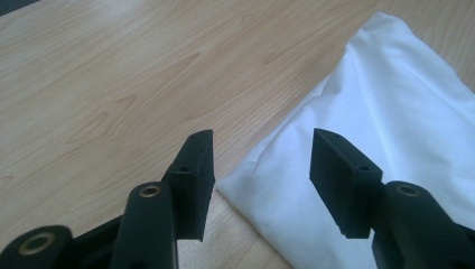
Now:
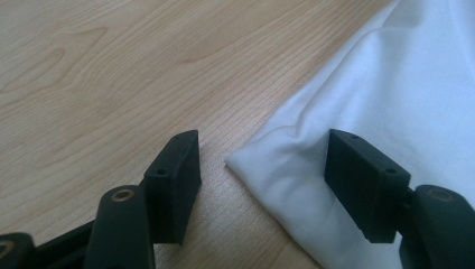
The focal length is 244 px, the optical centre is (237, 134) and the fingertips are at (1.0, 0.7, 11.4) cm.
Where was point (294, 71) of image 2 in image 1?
[264, 122]
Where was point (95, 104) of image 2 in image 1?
[129, 149]
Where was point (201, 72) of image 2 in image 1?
[200, 125]
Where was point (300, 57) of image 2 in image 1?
[269, 112]
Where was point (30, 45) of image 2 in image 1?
[85, 110]
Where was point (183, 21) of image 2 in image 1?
[187, 89]
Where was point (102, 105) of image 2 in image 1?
[134, 150]
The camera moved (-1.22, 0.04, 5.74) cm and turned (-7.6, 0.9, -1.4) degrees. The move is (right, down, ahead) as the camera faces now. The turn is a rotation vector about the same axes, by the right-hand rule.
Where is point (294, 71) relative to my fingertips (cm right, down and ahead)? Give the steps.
Same point in image 1: (264, 122)
Lens distortion: small
Corrected for the turn = (264, 122) rotated by (7.6, -0.9, 1.4) degrees = (261, 90)
Shift in x = 261 - 294 = -33 px
Pixels from centre = 261 - 237 = 24 px
Depth = (focal length · move right - pixels from centre · move ahead) / shift = (244 · (-1.22) - 24 · 5.74) / (-33) = (-297.68 - 137.76) / (-33) = -435.44 / (-33) = 13.2 cm
Right of the camera = (x - centre x) · depth / focal length = (294 - 237) · 13.2 / 244 = 3.1 cm
Down from the camera = (y - centre y) · depth / focal length = (71 - 134) · 13.2 / 244 = -3.4 cm
From the fingertips = (right, down, depth) - fingertips = (3.1, -3.4, 13.2) - (1.0, 0.7, 11.4) = (2.1, -4.1, 1.8) cm
Between the fingers? no
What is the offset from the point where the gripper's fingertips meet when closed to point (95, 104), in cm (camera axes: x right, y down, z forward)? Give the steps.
Same point in image 1: (129, 149)
Lens distortion: small
Corrected for the turn = (129, 149) rotated by (7.6, -0.9, 1.4) degrees = (124, 114)
Shift in x = 124 - 95 = 29 px
Pixels from centre = 124 - 237 = -113 px
Depth = (focal length · move right - pixels from centre · move ahead) / shift = (244 · (-1.22) - (-113) · 5.74) / 29 = (-297.68 - (-648.62)) / 29 = 350.94 / 29 = 12.1 cm
Right of the camera = (x - centre x) · depth / focal length = (95 - 237) · 12.1 / 244 = -7.0 cm
Down from the camera = (y - centre y) · depth / focal length = (104 - 134) · 12.1 / 244 = -1.5 cm
From the fingertips = (right, down, depth) - fingertips = (-7.0, -1.5, 12.1) - (1.0, 0.7, 11.4) = (-8.0, -2.2, 0.7) cm
Between the fingers? no
